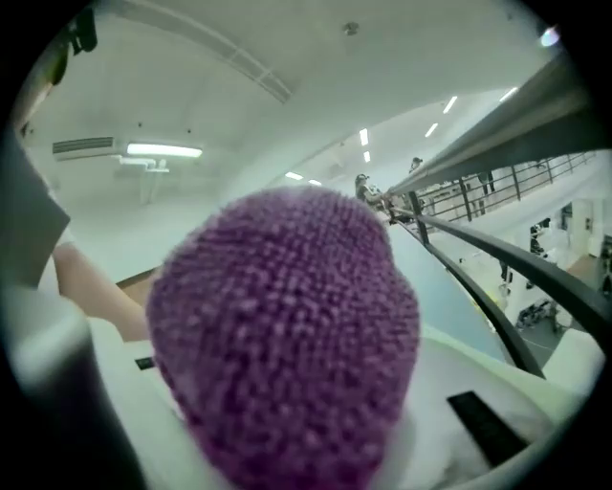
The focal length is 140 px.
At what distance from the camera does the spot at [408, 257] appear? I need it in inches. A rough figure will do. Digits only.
17
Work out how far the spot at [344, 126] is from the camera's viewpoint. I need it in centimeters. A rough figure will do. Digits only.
218
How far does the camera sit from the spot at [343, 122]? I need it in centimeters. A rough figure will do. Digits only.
215
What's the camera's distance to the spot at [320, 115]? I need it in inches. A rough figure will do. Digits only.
87
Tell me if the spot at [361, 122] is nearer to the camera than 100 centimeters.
nope
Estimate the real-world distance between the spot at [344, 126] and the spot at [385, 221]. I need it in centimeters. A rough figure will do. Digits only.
210
